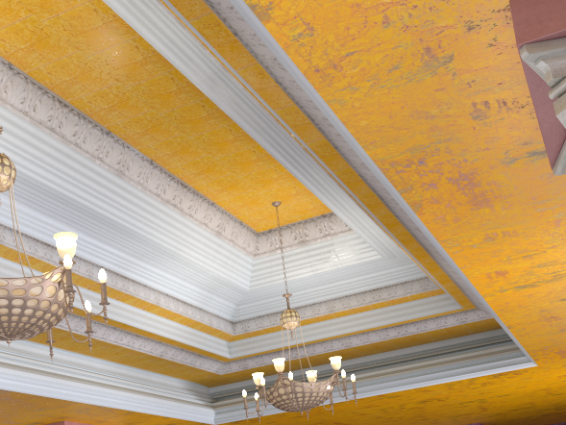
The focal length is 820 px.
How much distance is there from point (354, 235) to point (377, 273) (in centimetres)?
57

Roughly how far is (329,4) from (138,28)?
228cm

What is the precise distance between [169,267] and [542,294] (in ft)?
11.9

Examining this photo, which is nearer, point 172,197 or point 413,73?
point 413,73

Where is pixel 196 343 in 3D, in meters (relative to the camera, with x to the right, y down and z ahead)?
(-0.96, 1.42, 9.03)

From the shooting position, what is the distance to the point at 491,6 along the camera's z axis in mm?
2765

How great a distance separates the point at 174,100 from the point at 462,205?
2818mm

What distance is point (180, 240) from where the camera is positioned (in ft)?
25.7

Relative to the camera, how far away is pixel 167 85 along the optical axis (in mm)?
6185

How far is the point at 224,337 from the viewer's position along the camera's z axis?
9.56 meters

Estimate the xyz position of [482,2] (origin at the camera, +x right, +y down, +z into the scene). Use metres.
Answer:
(0.61, -0.61, 2.74)

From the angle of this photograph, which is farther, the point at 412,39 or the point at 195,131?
the point at 195,131

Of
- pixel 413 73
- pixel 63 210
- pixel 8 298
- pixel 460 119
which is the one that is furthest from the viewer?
pixel 63 210

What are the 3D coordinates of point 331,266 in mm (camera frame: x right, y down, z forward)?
(510, 573, 8865)

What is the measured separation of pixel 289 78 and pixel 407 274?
16.8ft

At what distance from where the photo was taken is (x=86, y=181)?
6.60 m

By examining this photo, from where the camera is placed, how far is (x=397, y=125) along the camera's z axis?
134 inches

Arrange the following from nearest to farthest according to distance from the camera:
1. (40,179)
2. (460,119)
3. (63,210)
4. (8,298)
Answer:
(460,119) < (8,298) < (40,179) < (63,210)

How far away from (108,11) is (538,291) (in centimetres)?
342

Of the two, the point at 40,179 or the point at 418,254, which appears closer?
the point at 40,179

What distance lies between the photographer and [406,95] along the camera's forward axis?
3.20 meters

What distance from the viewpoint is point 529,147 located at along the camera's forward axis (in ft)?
12.2

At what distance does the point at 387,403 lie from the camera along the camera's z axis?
1019 centimetres
